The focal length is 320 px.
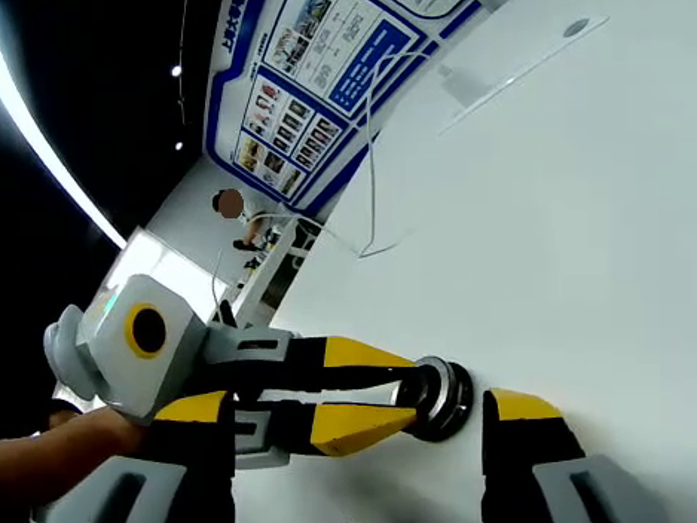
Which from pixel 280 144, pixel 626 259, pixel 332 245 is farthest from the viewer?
pixel 280 144

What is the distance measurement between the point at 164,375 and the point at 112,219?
4350mm

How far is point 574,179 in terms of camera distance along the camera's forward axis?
14.2 centimetres

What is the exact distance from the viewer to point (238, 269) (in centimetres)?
395.0

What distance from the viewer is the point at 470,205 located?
23.5 cm

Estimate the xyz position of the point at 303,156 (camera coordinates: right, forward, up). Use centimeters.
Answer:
(-49.7, 330.9, 115.0)

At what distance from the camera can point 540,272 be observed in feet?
0.449

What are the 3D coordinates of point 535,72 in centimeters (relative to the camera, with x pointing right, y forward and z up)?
(19.9, 24.6, 20.0)

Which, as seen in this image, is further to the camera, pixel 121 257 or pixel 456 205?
pixel 121 257

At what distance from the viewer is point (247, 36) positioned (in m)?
2.110

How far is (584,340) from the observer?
95 millimetres

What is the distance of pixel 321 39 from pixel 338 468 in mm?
2557

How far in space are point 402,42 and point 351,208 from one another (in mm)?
1847

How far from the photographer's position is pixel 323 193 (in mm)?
3761

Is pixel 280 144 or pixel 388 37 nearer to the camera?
pixel 388 37

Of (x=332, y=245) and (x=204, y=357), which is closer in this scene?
(x=204, y=357)

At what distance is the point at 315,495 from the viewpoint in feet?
0.586

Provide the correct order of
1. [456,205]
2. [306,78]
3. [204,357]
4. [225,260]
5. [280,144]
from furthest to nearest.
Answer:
1. [225,260]
2. [280,144]
3. [306,78]
4. [456,205]
5. [204,357]

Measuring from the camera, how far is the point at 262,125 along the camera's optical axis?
3.107m

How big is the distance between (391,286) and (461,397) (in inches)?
6.22

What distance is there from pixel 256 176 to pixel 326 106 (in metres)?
1.788

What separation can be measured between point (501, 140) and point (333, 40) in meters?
2.310

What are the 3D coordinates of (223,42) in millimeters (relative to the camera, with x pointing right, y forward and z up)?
(-1185, 2234, 2017)
